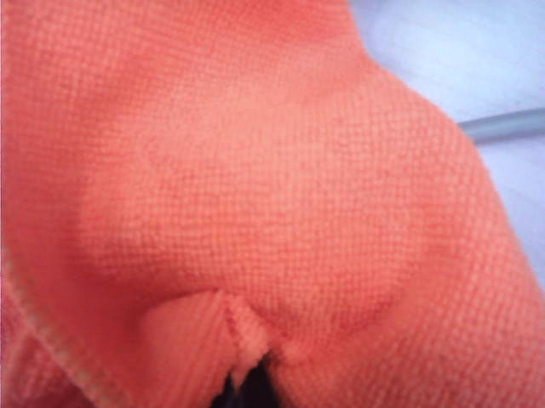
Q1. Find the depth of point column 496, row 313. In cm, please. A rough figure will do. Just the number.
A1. 7

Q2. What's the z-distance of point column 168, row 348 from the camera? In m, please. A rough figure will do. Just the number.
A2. 0.08

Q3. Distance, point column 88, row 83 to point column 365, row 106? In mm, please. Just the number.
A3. 65

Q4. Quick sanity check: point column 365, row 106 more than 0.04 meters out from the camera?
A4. yes

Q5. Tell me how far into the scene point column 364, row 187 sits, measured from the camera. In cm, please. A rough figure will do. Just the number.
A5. 9

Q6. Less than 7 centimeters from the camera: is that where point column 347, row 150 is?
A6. no

